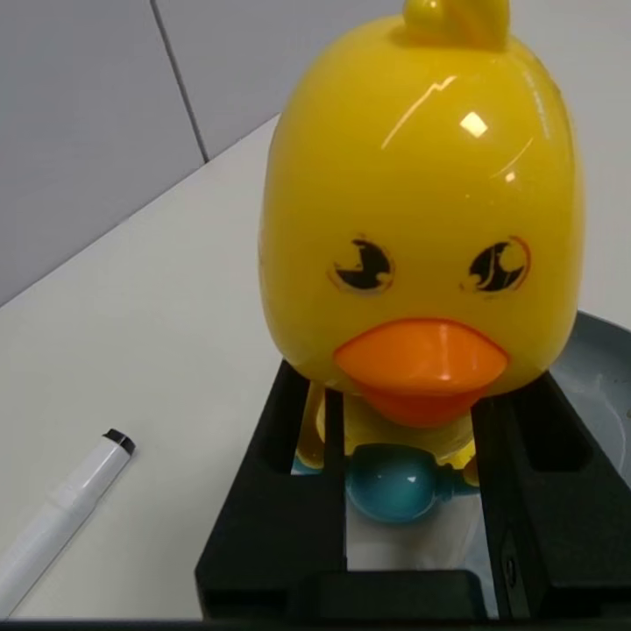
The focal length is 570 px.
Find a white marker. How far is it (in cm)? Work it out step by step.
Location: (47, 526)
Opposite edges: (32, 519), (65, 546)
Apparent size = sqrt((65 - 32)^2 + (546 - 519)^2) = 43 px
Actual size ≈ 1.7 cm
Distance from the camera = focal length * actual size / apparent size = 570 * 1.7 / 43 = 22.5 cm
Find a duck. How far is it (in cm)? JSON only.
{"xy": [419, 202], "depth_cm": 7.4}
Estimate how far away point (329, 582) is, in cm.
6.7
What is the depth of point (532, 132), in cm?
7.5
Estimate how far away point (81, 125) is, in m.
0.315
